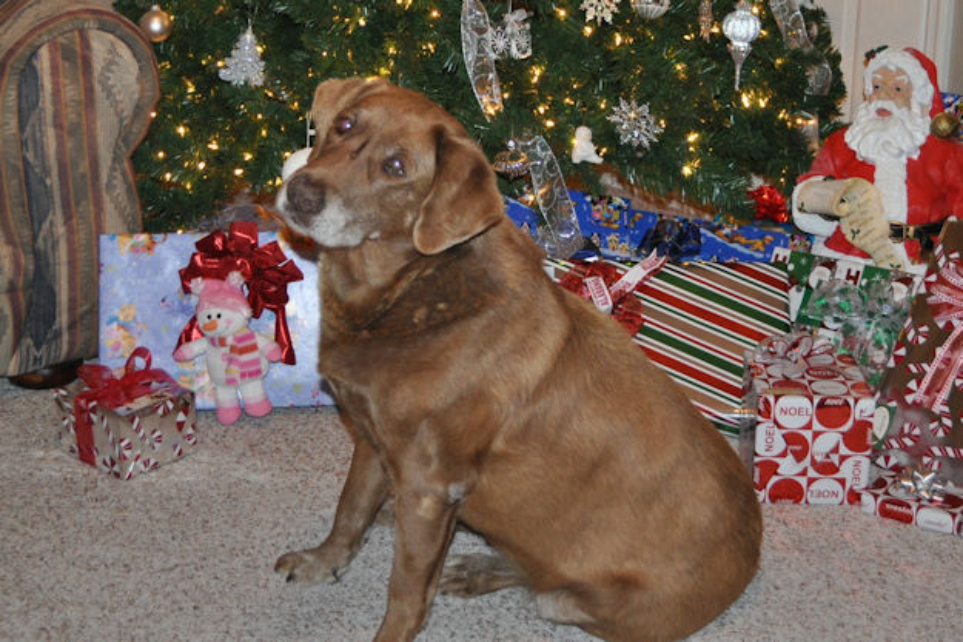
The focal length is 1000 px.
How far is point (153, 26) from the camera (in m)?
2.818
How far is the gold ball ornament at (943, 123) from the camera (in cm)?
286.3
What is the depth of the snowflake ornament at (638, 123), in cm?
289.3
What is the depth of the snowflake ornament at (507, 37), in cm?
272.1
